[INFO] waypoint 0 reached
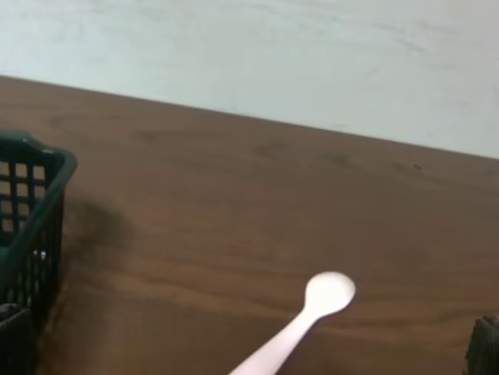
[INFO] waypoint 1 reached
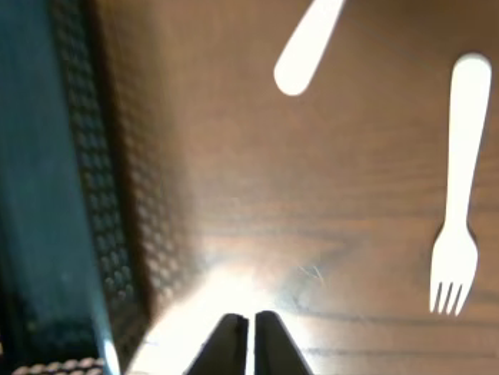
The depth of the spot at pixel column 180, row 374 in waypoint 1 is 0.32 meters.
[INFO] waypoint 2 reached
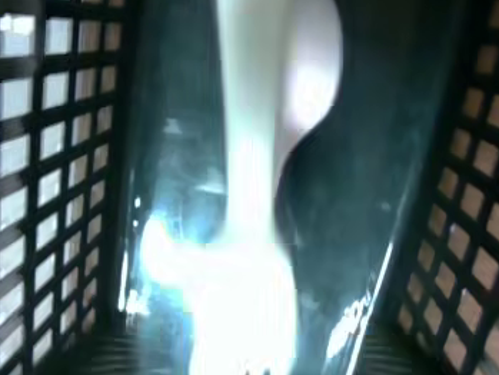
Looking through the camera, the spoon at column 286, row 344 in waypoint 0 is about 0.31 meters away.
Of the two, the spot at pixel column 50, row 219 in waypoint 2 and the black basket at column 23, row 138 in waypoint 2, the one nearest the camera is the black basket at column 23, row 138 in waypoint 2.
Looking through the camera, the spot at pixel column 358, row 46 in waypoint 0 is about 0.55 meters away.
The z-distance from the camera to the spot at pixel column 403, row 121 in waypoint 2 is 0.15 meters.
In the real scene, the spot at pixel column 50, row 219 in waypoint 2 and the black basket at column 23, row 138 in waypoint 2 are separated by 0.03 meters, point to point.
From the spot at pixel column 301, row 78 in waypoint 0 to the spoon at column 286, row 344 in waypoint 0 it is 0.36 meters.
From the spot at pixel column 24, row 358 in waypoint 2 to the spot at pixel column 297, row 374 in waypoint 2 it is 0.11 meters.
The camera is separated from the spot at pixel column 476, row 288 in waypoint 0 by 0.39 meters.
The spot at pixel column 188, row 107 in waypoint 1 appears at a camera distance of 0.31 meters.
